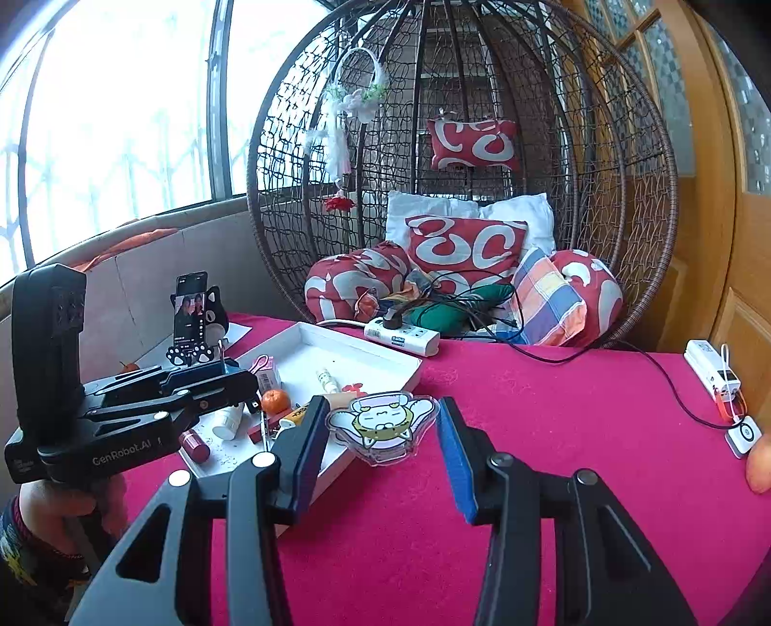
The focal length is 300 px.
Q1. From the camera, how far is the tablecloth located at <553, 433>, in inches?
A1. Around 11.8 in.

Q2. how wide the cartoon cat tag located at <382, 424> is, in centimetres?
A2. Somewhere near 3.9 cm.

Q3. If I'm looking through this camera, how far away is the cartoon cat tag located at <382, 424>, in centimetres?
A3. I'd estimate 10.7 cm.

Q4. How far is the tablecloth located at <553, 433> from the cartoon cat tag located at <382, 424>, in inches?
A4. About 11.8 in, straight-line.

